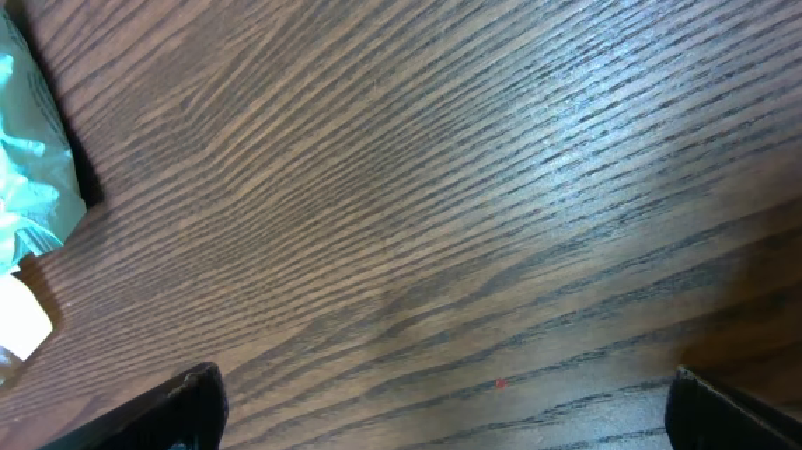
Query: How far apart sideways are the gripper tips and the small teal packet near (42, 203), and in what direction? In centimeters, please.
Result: left: 16.0 centimeters
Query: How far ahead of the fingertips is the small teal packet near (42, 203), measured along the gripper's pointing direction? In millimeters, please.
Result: 92 millimeters
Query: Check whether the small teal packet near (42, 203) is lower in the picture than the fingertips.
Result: no
